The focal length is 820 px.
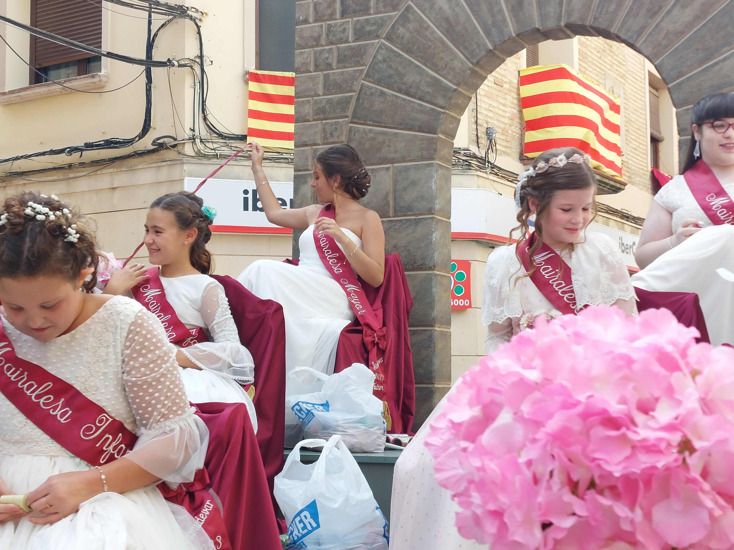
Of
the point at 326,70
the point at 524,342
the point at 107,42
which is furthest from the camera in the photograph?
the point at 107,42

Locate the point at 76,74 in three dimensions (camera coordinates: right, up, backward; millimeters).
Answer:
(-3339, 2303, -9438)

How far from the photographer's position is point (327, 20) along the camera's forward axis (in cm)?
500

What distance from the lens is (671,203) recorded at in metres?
3.21

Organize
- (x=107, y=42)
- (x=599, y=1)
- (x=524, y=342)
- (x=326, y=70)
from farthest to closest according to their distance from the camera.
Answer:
(x=107, y=42) > (x=326, y=70) > (x=599, y=1) > (x=524, y=342)

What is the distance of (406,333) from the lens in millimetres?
4164

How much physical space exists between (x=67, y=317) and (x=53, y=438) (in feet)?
0.82

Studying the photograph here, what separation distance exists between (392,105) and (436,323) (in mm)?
1291

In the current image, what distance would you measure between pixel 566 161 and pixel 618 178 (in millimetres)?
8259

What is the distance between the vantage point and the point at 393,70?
4.76m

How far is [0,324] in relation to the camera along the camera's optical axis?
1733 mm

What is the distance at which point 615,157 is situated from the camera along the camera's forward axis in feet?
34.6

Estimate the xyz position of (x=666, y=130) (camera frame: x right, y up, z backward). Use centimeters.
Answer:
(483, 233, -1324)

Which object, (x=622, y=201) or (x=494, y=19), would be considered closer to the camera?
(x=494, y=19)

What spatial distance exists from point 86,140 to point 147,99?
966mm

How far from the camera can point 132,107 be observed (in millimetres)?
8875

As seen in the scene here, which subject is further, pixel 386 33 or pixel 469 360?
pixel 469 360

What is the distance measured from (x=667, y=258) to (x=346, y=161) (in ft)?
6.30

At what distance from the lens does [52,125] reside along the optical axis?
931 cm

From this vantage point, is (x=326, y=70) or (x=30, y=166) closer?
(x=326, y=70)

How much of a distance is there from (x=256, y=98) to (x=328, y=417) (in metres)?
6.19

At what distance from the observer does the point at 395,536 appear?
192 centimetres

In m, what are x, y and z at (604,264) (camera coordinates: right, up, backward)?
(0.73, 0.03, -2.54)
